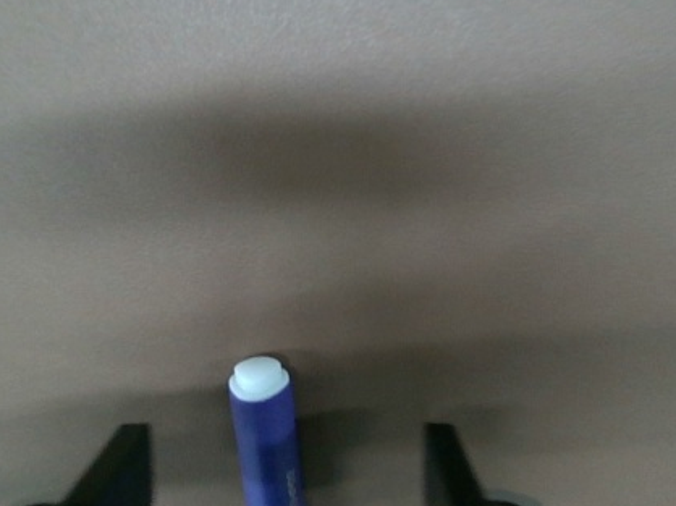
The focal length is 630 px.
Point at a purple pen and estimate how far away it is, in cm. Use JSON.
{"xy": [261, 383], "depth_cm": 15.2}
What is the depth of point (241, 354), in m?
0.159
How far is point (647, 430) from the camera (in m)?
0.161
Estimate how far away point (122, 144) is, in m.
0.146
